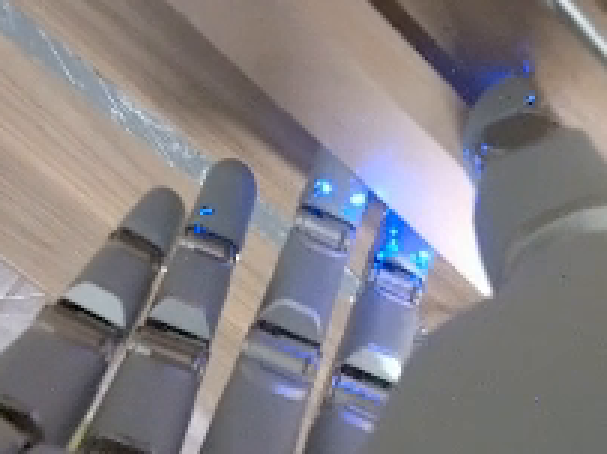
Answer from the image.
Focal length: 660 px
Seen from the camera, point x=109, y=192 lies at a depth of 8.1 inches.
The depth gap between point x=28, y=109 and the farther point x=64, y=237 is 1.9 inches.
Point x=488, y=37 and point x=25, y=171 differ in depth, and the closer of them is point x=488, y=37.
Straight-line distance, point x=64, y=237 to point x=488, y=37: 7.1 inches.
